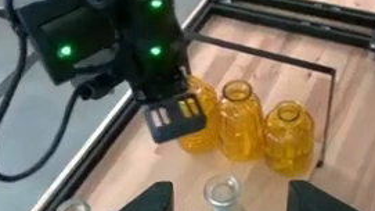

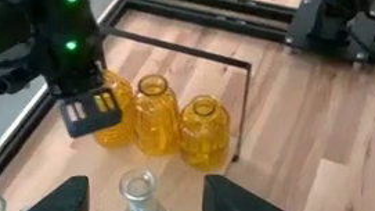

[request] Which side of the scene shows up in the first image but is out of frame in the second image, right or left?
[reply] left
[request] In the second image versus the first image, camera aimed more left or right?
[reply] right
